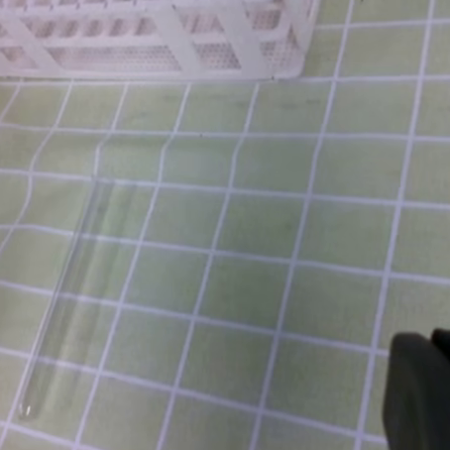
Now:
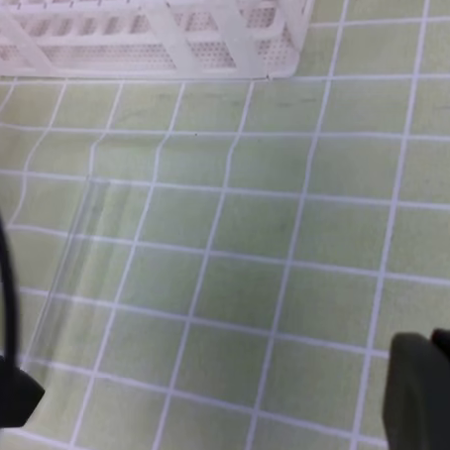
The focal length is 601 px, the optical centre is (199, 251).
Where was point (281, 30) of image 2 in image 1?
[286, 32]
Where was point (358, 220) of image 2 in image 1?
[363, 220]
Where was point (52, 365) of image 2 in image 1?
[57, 363]
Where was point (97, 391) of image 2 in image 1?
[102, 389]
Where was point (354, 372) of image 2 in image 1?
[359, 371]
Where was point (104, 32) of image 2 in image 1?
[110, 33]
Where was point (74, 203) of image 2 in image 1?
[80, 203]
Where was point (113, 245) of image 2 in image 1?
[118, 245]
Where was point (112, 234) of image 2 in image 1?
[117, 234]
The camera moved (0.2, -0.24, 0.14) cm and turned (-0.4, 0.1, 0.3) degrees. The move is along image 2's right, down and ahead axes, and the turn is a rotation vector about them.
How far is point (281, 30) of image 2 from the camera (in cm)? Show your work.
In image 1: (286, 32)
Lens distortion: small
Without the rotation = (286, 32) rotated by (0.4, -0.1, -0.3) degrees = (284, 27)
Shift in x = 284 - 281 = 3 px, too small to triangulate
Estimated depth ≈ 33.3 cm
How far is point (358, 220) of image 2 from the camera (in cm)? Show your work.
In image 1: (363, 220)
Lens distortion: small
Without the rotation = (363, 220) rotated by (0.4, -0.1, -0.3) degrees = (362, 215)
Shift in y = 215 - 220 = -5 px, too small to triangulate
Estimated depth ≈ 31.2 cm
